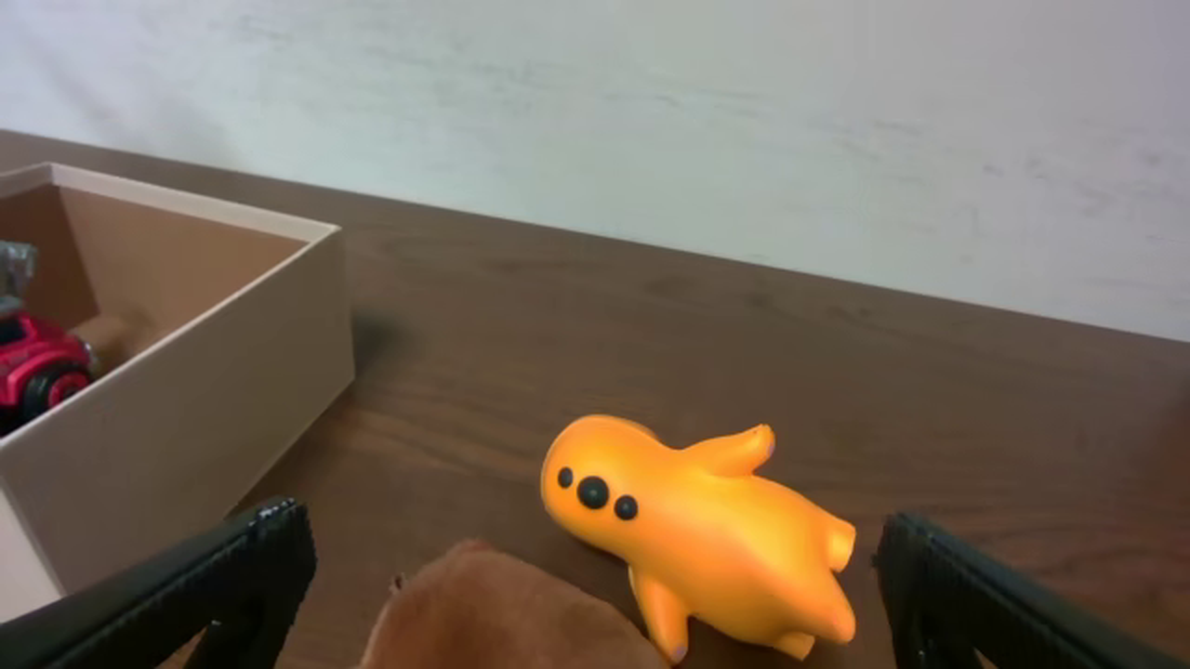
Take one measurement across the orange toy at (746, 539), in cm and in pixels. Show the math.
Physical span ≈ 11.5 cm
Edges: (582, 539), (854, 539)
Span in the image = 854 - 582 = 272 px
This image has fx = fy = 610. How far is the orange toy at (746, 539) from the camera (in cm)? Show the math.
Depth = focal length · physical span / span in the image = 610 · 11.5 / 272 = 25.8 cm
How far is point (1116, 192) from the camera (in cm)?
53.1
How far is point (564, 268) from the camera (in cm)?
55.0
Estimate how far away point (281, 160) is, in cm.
62.7
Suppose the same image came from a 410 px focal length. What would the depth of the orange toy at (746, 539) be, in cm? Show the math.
Depth = focal length · physical span / span in the image = 410 · 11.5 / 272 = 17.3 cm
